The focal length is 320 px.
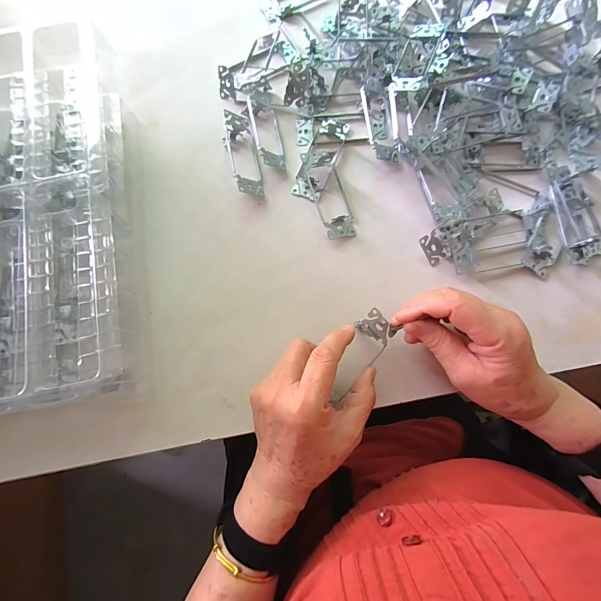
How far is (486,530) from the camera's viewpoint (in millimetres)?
196

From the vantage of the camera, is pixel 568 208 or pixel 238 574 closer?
pixel 238 574

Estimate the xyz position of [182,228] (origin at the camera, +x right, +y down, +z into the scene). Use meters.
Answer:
(-0.130, -0.080, 0.349)

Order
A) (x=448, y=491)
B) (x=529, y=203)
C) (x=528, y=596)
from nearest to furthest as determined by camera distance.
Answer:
(x=528, y=596) < (x=448, y=491) < (x=529, y=203)

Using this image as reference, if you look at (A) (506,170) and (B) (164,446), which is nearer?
(B) (164,446)

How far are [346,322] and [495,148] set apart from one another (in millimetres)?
267

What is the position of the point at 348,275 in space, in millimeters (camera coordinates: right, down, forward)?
(52, -27, 339)

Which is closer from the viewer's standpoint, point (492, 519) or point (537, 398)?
point (492, 519)

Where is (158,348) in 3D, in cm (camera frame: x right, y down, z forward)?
(-14.6, 4.9, 32.4)

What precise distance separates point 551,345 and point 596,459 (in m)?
0.11

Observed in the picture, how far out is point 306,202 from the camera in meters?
0.36

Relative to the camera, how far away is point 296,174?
36.2 centimetres

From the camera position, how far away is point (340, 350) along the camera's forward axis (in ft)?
0.88

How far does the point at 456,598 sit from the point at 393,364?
0.591ft

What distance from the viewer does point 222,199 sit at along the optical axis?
14.15 inches

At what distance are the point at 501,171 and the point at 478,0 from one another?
0.734ft

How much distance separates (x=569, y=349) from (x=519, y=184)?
185 millimetres

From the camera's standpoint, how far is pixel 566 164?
351 mm

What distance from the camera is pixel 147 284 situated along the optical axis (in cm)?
33.7

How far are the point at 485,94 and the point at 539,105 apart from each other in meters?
0.06

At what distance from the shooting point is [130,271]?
0.33m

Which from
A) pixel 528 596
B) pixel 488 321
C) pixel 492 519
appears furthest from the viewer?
pixel 488 321

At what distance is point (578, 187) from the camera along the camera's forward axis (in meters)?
0.35
